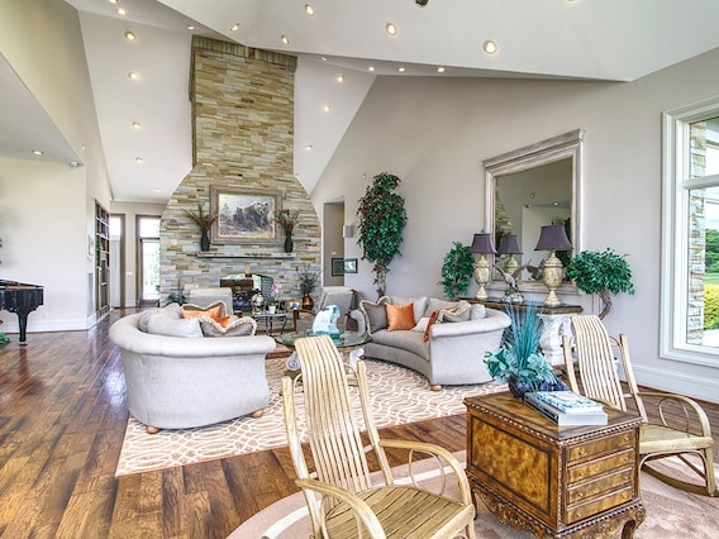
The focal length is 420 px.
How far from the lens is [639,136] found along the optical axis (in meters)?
4.46

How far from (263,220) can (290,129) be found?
208 cm

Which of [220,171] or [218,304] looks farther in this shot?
[220,171]

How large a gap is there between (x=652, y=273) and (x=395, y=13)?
3823mm

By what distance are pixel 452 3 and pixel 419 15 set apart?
0.39 m

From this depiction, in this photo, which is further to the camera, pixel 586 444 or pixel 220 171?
pixel 220 171

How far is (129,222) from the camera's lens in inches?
486

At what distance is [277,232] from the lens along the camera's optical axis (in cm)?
879

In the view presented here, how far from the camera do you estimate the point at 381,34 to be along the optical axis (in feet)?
16.0

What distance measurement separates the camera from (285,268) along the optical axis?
29.3 ft

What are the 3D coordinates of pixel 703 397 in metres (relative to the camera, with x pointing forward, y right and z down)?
(3.95, 3.14, 1.18)

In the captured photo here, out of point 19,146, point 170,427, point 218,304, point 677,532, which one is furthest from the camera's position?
point 19,146

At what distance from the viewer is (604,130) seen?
4.79 m

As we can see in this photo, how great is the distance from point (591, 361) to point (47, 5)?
703cm

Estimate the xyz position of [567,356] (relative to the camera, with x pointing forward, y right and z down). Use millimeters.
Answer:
(2588, 1263, 528)

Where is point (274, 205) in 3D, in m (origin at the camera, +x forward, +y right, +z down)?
(8.74, -1.81, -1.35)

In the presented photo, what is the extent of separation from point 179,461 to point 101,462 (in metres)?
0.48

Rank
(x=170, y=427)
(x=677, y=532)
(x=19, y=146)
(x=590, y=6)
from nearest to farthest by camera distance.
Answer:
(x=677, y=532) < (x=170, y=427) < (x=590, y=6) < (x=19, y=146)

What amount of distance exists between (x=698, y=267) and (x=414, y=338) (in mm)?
2858

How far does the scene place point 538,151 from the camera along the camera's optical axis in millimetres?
5517

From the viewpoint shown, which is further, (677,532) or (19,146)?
(19,146)

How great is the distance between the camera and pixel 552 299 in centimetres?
507

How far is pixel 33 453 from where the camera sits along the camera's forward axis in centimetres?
271
